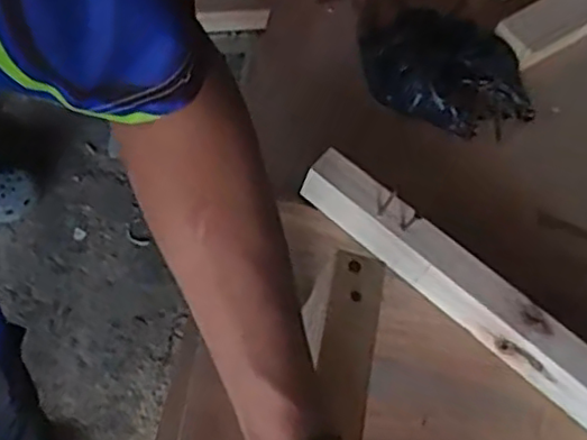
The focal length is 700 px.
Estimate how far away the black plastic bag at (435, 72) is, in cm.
79.8
